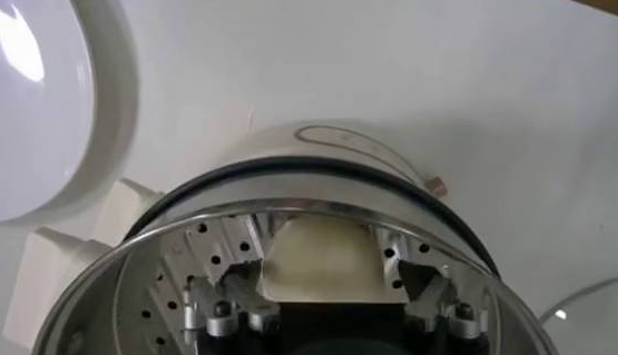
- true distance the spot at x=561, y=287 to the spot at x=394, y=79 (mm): 314
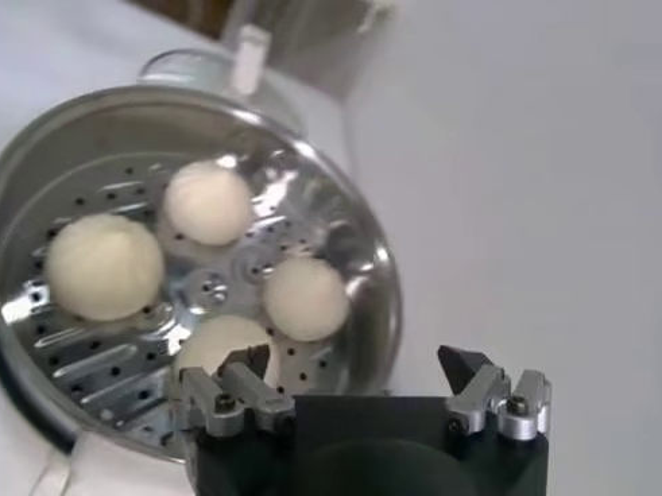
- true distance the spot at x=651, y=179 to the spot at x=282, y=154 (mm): 329
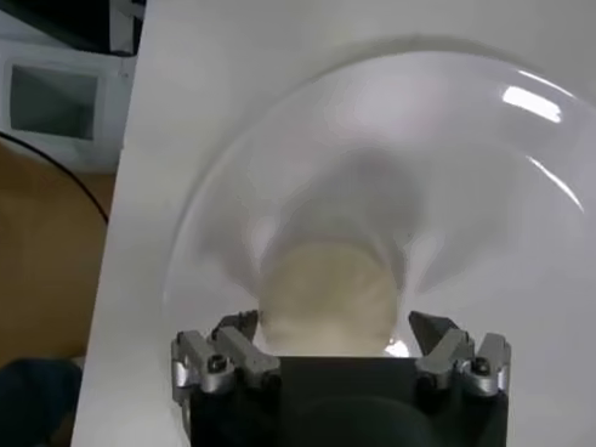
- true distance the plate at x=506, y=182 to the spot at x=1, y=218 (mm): 1193
